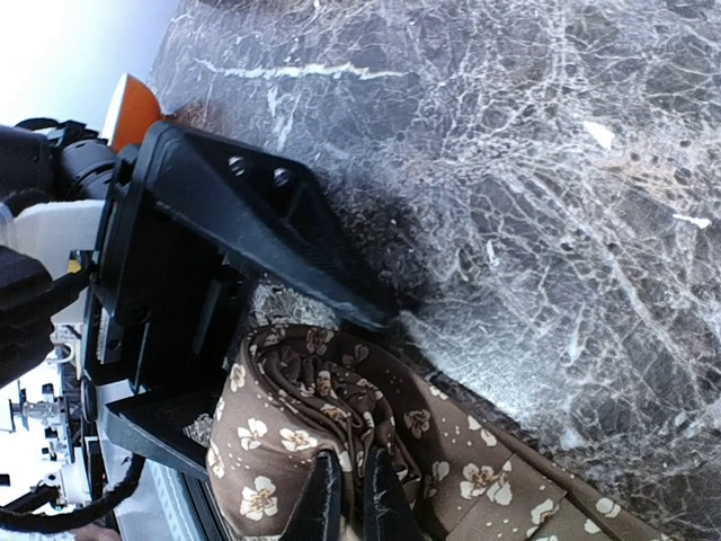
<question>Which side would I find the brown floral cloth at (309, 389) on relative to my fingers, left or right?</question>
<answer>left</answer>
